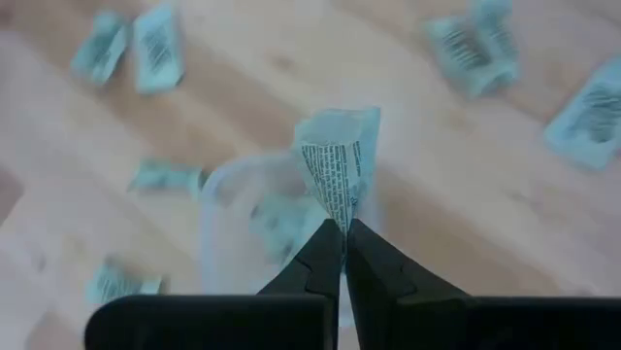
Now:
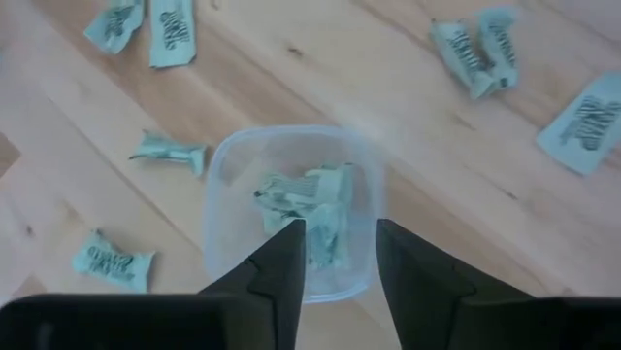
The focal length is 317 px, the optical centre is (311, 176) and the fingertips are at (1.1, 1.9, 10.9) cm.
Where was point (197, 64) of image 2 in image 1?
[185, 85]
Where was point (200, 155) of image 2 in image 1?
[196, 178]
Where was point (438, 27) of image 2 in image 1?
[429, 26]
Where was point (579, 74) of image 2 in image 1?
[584, 61]
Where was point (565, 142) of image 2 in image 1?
[573, 136]
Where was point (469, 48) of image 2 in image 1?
[463, 44]
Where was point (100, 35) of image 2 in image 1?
[88, 66]
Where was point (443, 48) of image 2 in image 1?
[436, 47]
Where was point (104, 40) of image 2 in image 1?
[91, 70]
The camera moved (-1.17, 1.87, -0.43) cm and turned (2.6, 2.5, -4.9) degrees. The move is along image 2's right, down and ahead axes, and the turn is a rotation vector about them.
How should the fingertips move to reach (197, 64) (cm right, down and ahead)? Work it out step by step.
Same point in image 1: (185, 85)
Lens distortion: small
With the camera's turn undone = (185, 85) rotated by (-2.6, -2.5, 4.9) degrees = (178, 88)
Parallax in y = 88 - 64 = 24 px
Pixels from centre = 88 - 176 = -88 px
Depth = (focal length · move down - pixels from centre · move ahead) / parallax = (317 · 1.87 - (-88) · (-0.43)) / 24 = (592.79 - 37.84) / 24 = 554.95 / 24 = 23.1 cm
Right of the camera = (x - centre x) · depth / focal length = (197 - 311) · 23.1 / 317 = -8.3 cm
Down from the camera = (y - centre y) · depth / focal length = (64 - 176) · 23.1 / 317 = -8.2 cm
From the fingertips = (right, down, depth) - fingertips = (-8.3, -8.2, 23.1) - (1.1, 1.9, 10.9) = (-9.4, -10.1, 12.2) cm
Between the fingers? no
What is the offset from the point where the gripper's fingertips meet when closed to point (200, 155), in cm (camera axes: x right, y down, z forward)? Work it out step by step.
Same point in image 1: (196, 178)
Lens distortion: small
With the camera's turn undone = (196, 178) rotated by (-2.6, -2.5, 4.9) degrees = (180, 182)
Parallax in y = 182 - 155 = 27 px
Pixels from centre = 182 - 176 = 6 px
Depth = (focal length · move down - pixels from centre · move ahead) / parallax = (317 · 1.87 - 6 · (-0.43)) / 27 = (592.79 - (-2.58)) / 27 = 595.37 / 27 = 22.1 cm
Right of the camera = (x - centre x) · depth / focal length = (200 - 311) · 22.1 / 317 = -7.7 cm
Down from the camera = (y - centre y) · depth / focal length = (155 - 176) · 22.1 / 317 = -1.5 cm
From the fingertips = (right, down, depth) - fingertips = (-7.7, -1.5, 22.1) - (1.1, 1.9, 10.9) = (-8.8, -3.4, 11.2) cm
Between the fingers? no
